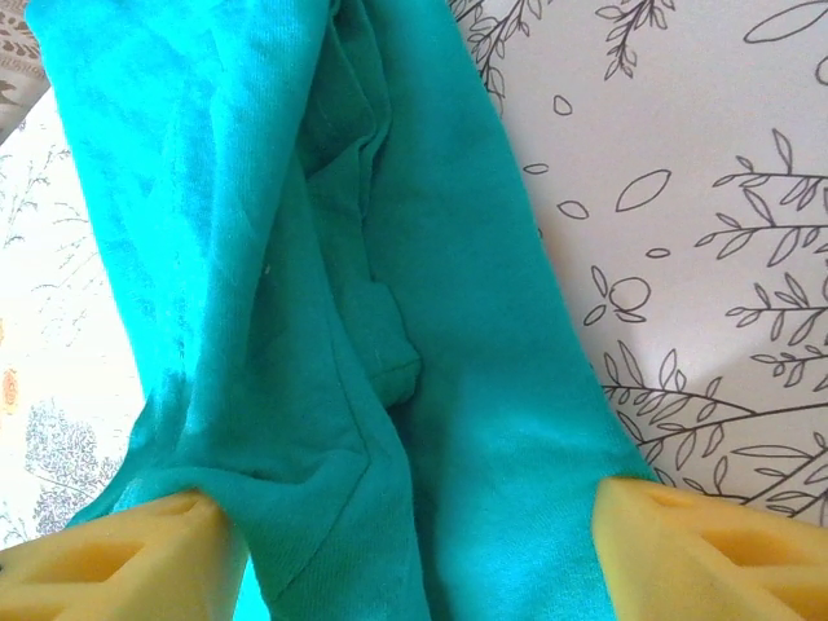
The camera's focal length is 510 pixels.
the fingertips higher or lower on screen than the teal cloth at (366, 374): Lower.
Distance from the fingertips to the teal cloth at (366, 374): 29mm.
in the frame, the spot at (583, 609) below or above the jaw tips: Below.
